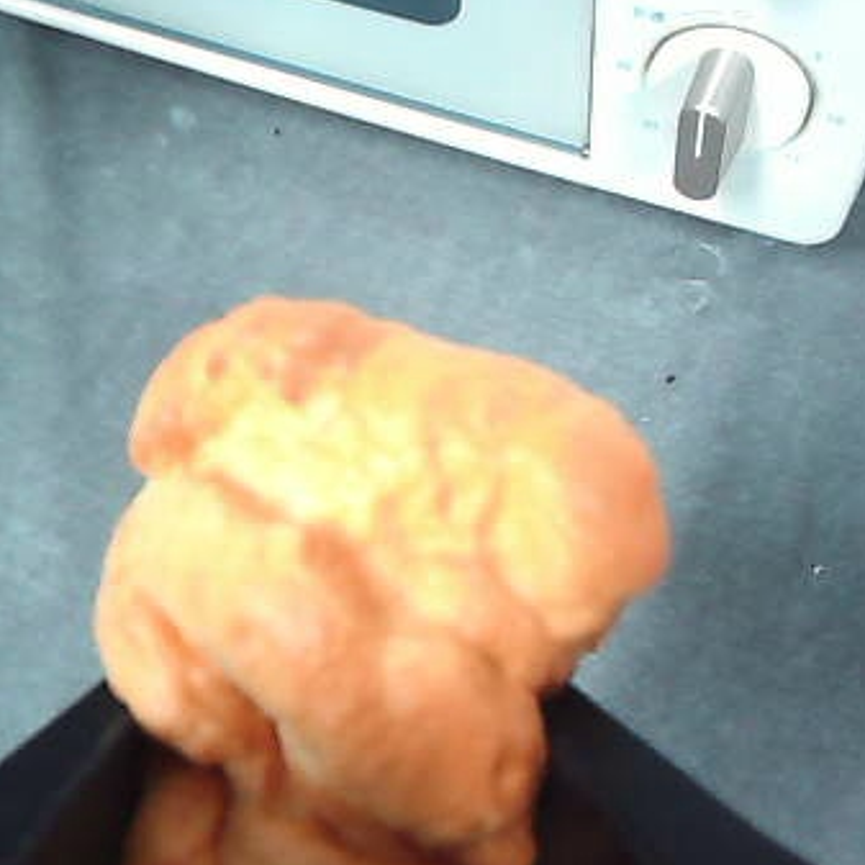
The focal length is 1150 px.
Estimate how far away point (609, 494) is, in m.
0.104
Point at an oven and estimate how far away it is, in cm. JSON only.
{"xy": [514, 37], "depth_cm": 27.5}
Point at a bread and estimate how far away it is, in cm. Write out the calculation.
Position in the image: (383, 548)
Edge pixels: (97, 644), (545, 736)
Apparent size = √((545 − 97)² + (736 − 644)²) = 457 px
Actual size ≈ 4.1 cm
Depth = focal length × actual size / apparent size = 1150 × 4.1 / 457 = 10.3 cm
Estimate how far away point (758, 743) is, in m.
0.277
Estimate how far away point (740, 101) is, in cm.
24.1
